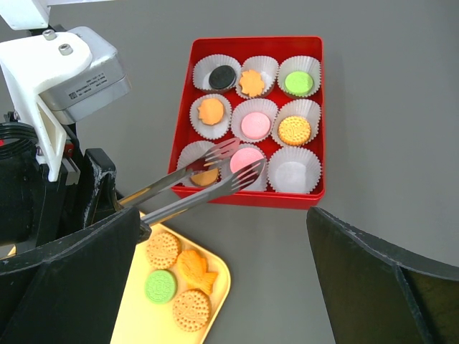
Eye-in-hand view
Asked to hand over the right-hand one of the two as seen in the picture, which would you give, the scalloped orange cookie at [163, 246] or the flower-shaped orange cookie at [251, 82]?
the flower-shaped orange cookie
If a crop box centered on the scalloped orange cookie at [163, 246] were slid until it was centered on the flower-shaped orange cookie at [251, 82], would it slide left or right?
right
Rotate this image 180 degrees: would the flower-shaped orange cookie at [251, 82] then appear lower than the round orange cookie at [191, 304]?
yes
